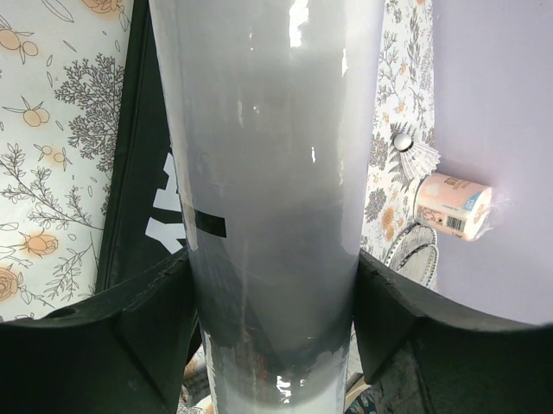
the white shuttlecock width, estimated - 5.1 cm
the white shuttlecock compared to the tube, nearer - The tube
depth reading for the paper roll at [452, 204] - 61.0 cm
